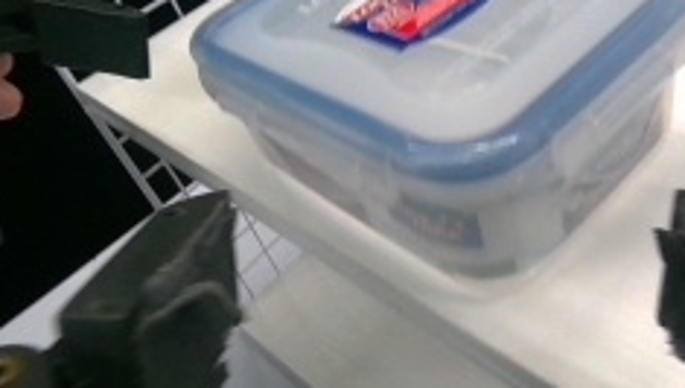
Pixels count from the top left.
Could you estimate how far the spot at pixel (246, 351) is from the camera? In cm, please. Somewhere near 42.9 centimetres.
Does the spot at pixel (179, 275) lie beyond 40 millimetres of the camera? yes
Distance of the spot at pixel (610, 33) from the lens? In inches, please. About 5.4 inches from the camera.
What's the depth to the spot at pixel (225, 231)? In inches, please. Estimated at 3.7 inches.
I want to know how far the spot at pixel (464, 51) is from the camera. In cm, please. About 15.2 centimetres from the camera.
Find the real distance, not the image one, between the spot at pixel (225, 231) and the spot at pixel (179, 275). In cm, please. Straight line: 1.6 centimetres.
